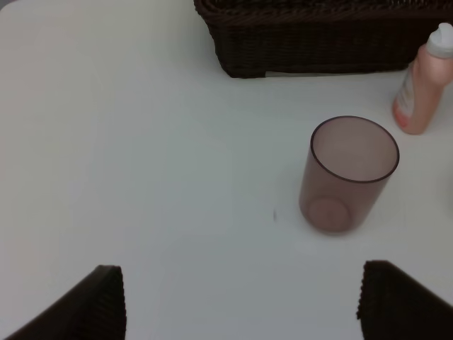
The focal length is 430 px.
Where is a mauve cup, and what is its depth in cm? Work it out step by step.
Pixel: (352, 159)
Edges: (338, 231), (361, 117)
Apparent span = √((361 − 338)² + (231 − 117)²) = 116 px
Actual span ≈ 10.4 cm
Distance from the camera = focal length × actual span / apparent span = 430 × 10.4 / 116 = 38.6 cm
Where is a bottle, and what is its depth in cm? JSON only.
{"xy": [429, 74], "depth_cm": 41.9}
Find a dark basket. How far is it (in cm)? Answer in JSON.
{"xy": [262, 37], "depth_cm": 46.9}
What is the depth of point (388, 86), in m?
0.526
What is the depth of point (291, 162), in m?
0.455
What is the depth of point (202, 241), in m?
0.399
